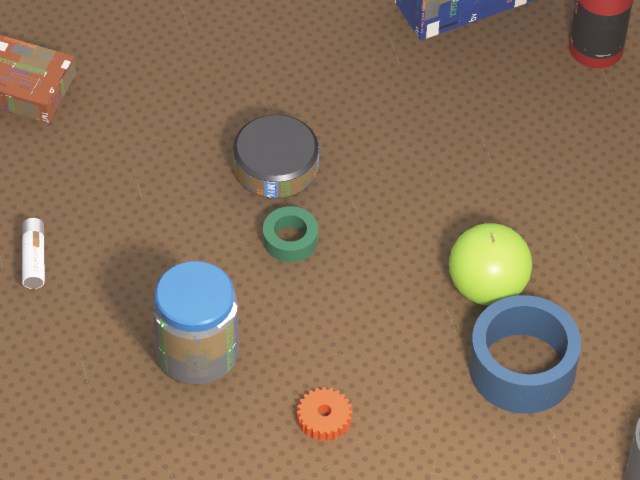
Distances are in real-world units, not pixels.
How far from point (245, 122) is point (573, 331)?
1.392 ft

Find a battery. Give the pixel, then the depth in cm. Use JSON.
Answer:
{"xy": [33, 253], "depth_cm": 216.9}

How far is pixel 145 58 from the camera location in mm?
2345

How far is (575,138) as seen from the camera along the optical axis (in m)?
2.290

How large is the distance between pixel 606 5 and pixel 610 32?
0.136 ft

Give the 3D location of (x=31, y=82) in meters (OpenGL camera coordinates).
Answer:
(-0.292, 0.159, -2.285)

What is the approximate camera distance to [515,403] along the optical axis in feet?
6.832

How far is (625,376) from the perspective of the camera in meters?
2.120

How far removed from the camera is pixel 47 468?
6.734ft

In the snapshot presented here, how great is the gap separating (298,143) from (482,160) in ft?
0.619

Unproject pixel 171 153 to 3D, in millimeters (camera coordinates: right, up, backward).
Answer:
(-149, 87, -2271)

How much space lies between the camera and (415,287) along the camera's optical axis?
217.7 cm

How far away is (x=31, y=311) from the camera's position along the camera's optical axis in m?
2.155

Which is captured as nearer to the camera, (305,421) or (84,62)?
(305,421)

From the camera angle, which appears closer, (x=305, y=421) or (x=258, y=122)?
(x=305, y=421)

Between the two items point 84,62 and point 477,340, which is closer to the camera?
point 477,340

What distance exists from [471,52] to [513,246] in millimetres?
309

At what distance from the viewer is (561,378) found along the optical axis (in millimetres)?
2064
